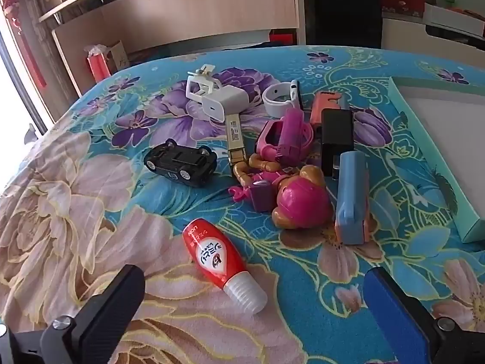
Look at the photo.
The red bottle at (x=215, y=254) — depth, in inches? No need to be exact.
The depth is 6 inches.
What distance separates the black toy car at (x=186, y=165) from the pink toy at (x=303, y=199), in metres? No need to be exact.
About 0.10 metres apart.
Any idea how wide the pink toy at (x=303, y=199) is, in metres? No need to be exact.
It measures about 0.03 metres.
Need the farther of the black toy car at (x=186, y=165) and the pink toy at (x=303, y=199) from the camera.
The black toy car, I'd say.
